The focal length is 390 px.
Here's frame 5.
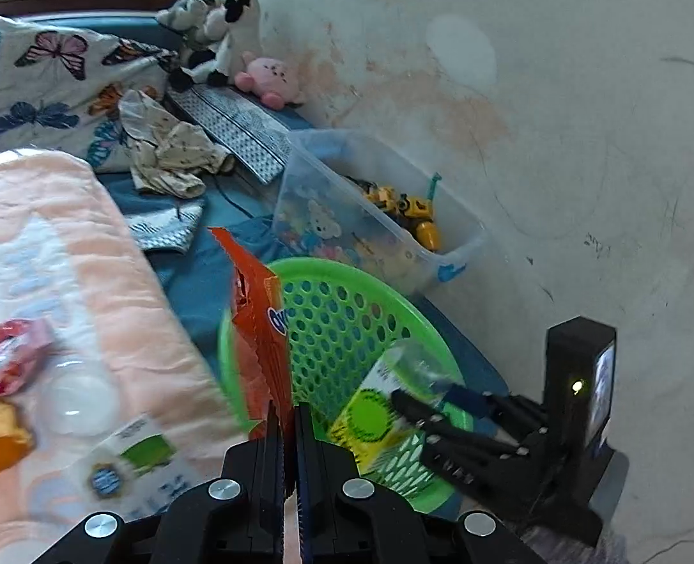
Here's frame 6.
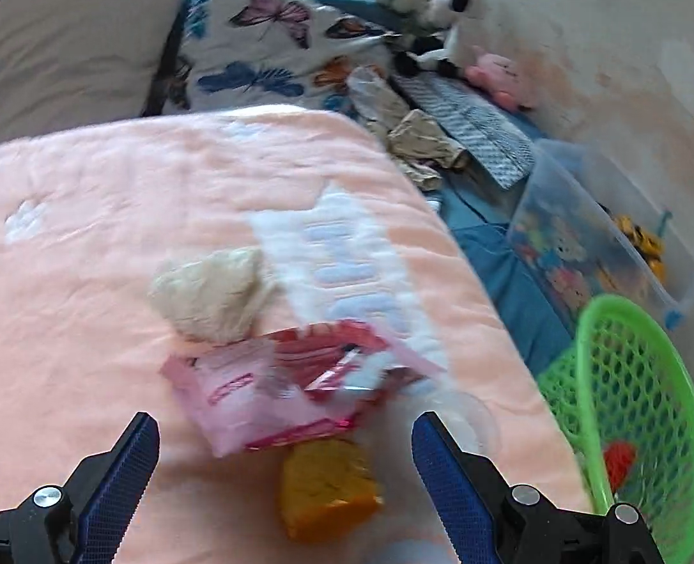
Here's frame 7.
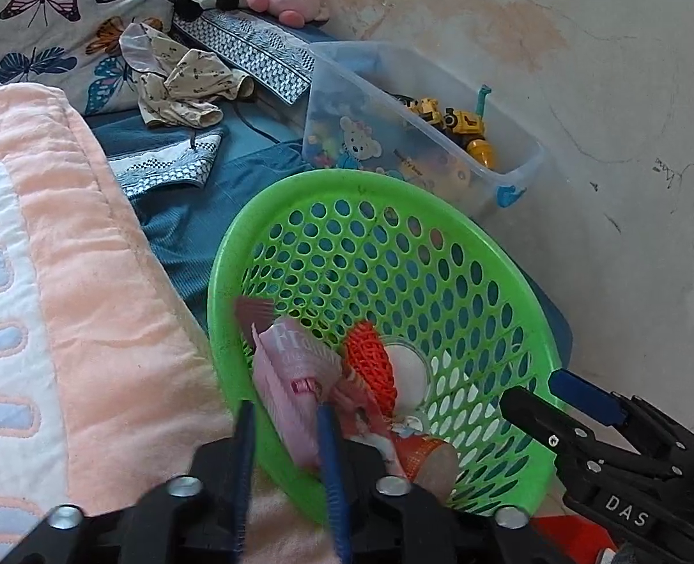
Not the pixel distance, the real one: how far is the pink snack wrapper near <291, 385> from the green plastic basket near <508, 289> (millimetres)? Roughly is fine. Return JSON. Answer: {"result_mm": 242}
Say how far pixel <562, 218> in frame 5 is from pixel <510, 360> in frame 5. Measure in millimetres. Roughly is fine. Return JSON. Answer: {"result_mm": 381}
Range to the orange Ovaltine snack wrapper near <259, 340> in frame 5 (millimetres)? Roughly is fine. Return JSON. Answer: {"result_mm": 111}
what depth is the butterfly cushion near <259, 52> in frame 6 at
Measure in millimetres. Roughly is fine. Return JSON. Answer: {"result_mm": 845}
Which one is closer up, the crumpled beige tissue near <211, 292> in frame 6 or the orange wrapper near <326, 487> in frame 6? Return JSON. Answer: {"result": "orange wrapper"}
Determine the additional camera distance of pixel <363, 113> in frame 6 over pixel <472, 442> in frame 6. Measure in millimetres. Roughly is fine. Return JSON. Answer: {"result_mm": 714}
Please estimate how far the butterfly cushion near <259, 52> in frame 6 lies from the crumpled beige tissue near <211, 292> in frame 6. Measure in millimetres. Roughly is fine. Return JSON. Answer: {"result_mm": 897}
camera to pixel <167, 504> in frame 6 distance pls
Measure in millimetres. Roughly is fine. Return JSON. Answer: {"result_mm": 144}
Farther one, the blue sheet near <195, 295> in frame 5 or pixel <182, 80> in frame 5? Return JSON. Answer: {"result": "pixel <182, 80> in frame 5"}
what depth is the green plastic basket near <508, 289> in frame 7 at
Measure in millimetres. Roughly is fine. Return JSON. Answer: {"result_mm": 321}
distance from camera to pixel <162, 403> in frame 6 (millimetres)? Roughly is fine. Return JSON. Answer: {"result_mm": 175}
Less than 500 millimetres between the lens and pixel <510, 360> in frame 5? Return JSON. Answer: {"result": false}
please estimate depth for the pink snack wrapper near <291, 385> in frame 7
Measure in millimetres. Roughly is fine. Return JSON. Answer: {"result_mm": 143}
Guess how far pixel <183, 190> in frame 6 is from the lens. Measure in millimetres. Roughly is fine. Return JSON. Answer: {"result_mm": 280}
